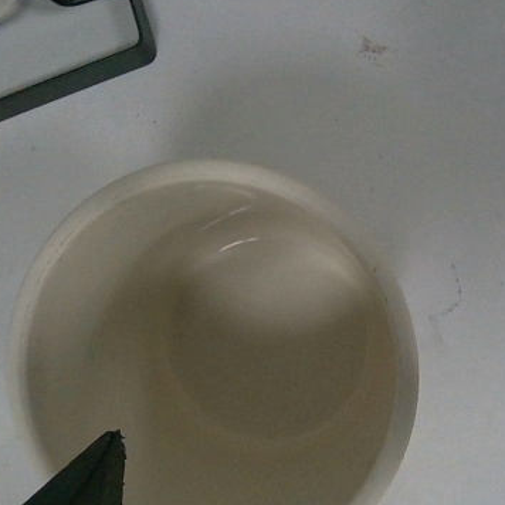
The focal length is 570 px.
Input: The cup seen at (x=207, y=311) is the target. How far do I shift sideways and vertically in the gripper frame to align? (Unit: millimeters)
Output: In the gripper's own frame, pointing the fingers straight at the cup seen at (x=207, y=311) calls for a shift of 38 mm left and 38 mm down.
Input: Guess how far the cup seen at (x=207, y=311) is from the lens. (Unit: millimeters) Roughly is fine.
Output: The camera is 213 mm from the cup seen at (x=207, y=311).
